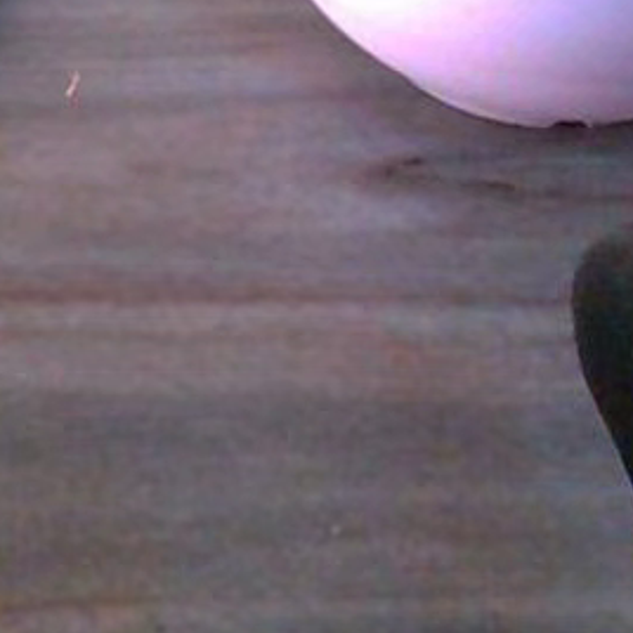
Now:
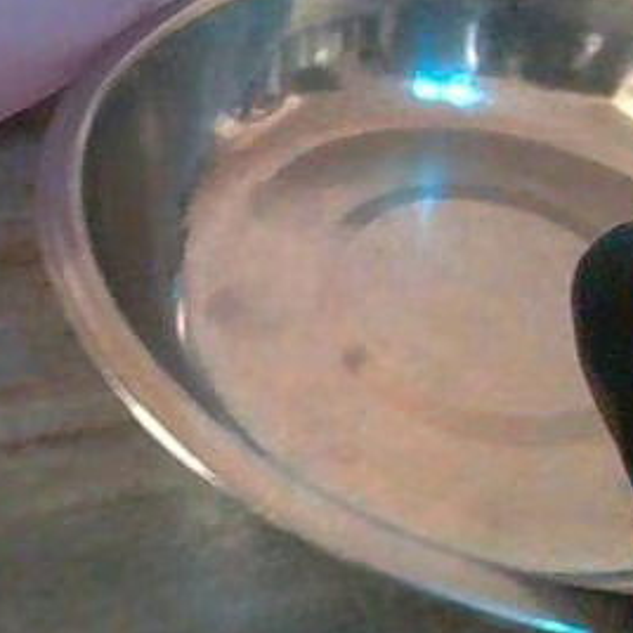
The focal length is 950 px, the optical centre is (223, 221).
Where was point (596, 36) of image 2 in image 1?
out of view
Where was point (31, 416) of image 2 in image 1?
hidden
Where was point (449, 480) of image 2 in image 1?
out of view
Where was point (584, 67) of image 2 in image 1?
out of view
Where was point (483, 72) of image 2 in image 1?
out of view
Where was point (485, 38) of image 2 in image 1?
out of view
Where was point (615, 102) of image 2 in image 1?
out of view
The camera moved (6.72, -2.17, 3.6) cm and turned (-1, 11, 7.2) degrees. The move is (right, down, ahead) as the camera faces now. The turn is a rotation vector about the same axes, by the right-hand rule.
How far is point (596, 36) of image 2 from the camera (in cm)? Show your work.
Match in image 1: out of view, so can't triangulate
Estimated depth ≈ 18.7 cm
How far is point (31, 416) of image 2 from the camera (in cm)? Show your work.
Match in image 1: hidden, so can't triangulate
Estimated depth ≈ 14.0 cm
